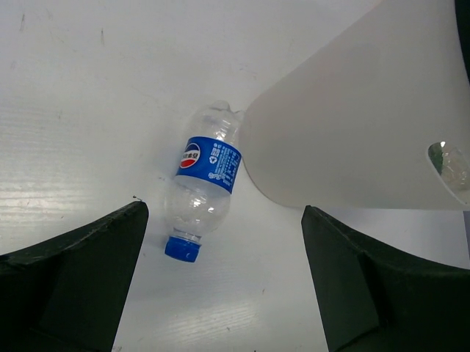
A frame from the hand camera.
Question: How far to the left or right of where the gripper is pointing is the blue label seen at (209, 159)? A rough figure will do.
Answer: left: 0.02 metres

Question: What forward advance puts the fingertips level with the blue label seen at (209, 159)? A rough figure will do.
Answer: 0.10 metres

